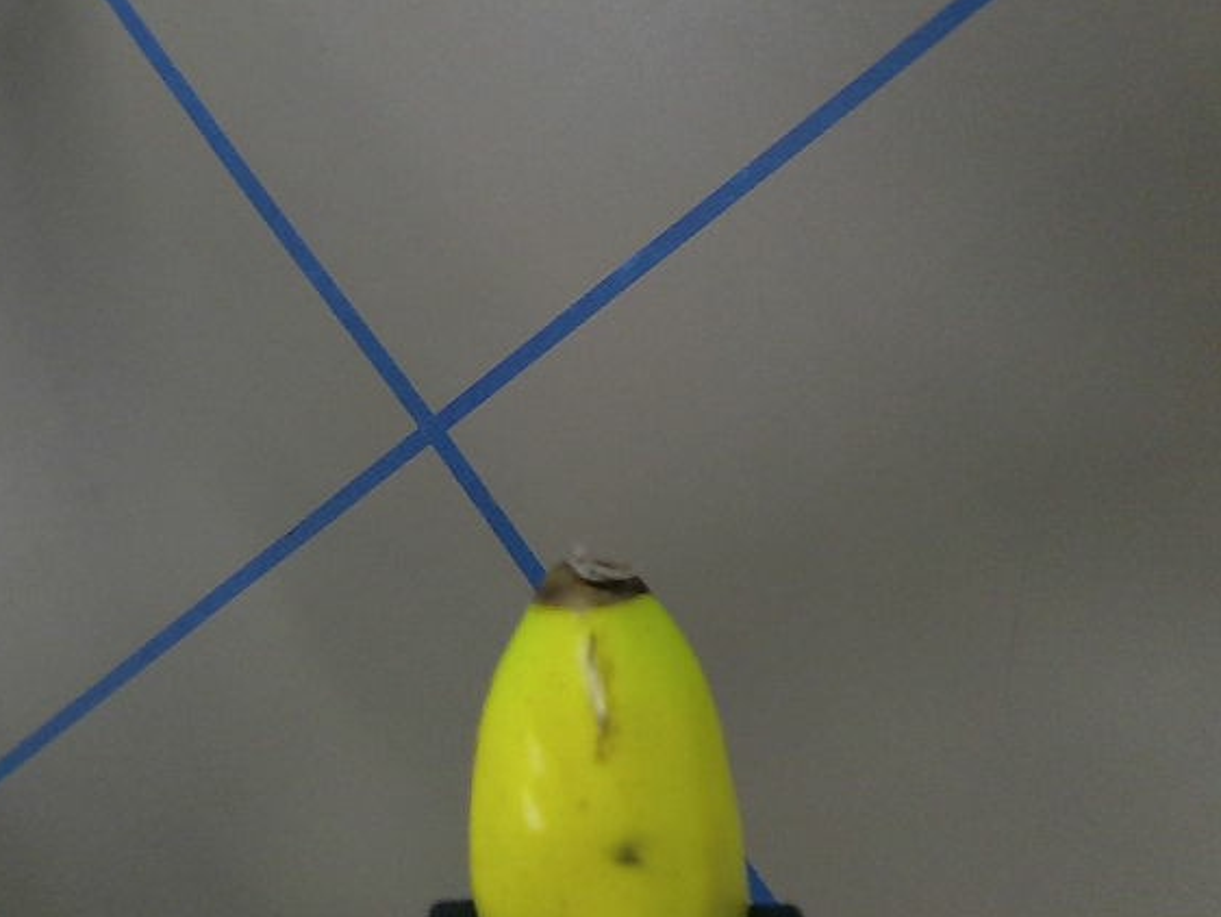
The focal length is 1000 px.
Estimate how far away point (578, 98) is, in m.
0.473
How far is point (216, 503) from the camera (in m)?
0.527
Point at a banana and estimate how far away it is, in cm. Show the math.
Position in the image: (602, 794)
Endpoints: (476, 745), (724, 745)
Size in the image = 724 − 476 = 248 px
Physical size ≈ 3.6 cm
Distance from the camera = focal length × physical size ÷ size in the image = 1000 × 3.6 ÷ 248 = 14.5 cm
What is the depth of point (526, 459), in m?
0.484
